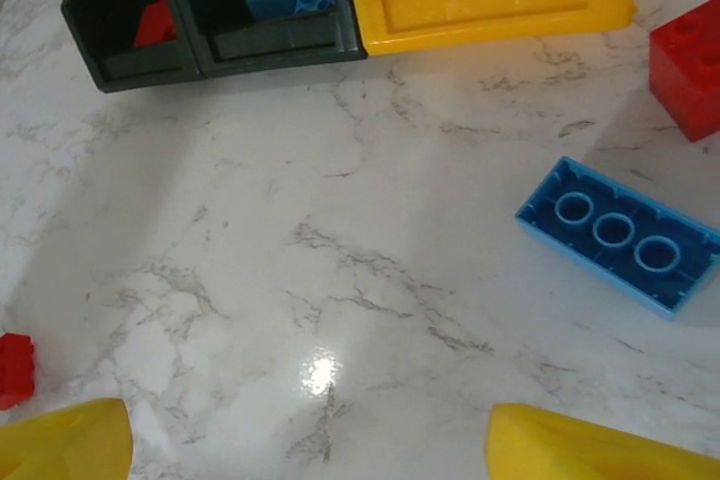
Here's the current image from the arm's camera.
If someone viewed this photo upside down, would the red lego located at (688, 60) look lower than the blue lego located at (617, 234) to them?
Yes
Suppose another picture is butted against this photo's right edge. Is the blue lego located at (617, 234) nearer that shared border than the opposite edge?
Yes
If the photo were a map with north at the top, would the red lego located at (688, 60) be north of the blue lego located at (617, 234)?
Yes
